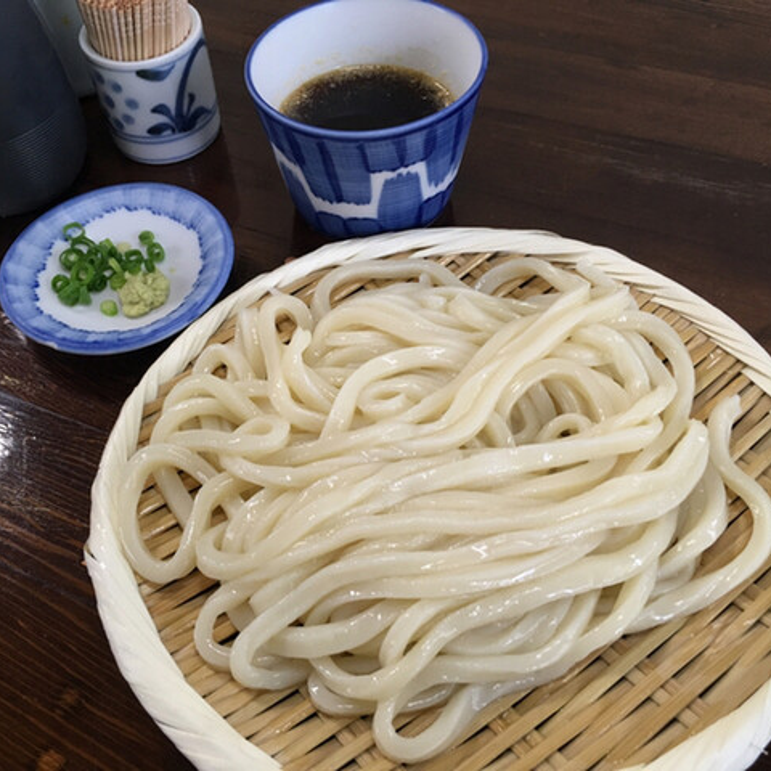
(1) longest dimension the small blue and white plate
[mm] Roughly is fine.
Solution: 93
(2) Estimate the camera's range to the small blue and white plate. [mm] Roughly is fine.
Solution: 537
